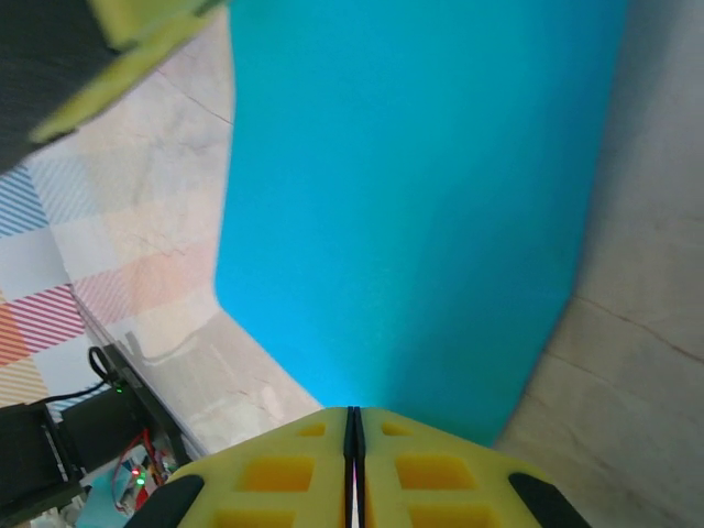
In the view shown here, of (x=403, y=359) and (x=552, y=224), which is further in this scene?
(x=403, y=359)

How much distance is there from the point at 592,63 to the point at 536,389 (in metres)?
0.051

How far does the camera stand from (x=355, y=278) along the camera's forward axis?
0.102m

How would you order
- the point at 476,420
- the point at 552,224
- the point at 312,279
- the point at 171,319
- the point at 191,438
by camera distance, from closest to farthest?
the point at 552,224
the point at 476,420
the point at 312,279
the point at 171,319
the point at 191,438

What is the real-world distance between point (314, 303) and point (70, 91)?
0.240 ft

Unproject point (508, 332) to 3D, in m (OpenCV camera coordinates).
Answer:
(0.028, 0.012, 0.074)

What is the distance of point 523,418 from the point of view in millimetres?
79

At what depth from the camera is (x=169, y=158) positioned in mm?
164

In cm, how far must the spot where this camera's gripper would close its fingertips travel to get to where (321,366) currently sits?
3.8

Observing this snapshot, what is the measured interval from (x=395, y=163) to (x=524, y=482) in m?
0.056

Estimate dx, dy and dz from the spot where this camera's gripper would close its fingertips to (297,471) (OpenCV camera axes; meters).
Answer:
(-0.010, -0.001, -0.022)

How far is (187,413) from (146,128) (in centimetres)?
20.8

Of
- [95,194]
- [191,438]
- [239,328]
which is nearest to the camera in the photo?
[239,328]

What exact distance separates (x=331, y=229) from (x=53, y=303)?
2.232 ft

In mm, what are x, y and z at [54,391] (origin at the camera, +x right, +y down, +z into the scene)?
(-447, 192, 654)

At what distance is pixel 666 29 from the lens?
0.046 m

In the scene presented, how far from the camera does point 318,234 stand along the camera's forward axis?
10.7 cm

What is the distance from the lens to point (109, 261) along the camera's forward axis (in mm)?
325

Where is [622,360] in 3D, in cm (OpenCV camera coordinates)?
(3.9, 1.4, 6.1)

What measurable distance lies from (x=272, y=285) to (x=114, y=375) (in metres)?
0.397

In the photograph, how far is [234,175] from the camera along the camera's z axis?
129 mm

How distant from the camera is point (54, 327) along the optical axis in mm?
636

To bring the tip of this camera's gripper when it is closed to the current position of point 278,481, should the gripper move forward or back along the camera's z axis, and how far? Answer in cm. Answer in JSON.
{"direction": "back", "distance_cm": 2.1}

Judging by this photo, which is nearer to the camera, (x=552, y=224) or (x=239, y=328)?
(x=552, y=224)

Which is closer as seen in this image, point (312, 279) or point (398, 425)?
point (398, 425)

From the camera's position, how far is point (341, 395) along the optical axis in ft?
0.415

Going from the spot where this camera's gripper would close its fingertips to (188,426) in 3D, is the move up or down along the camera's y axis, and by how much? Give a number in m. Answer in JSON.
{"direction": "down", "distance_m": 0.083}
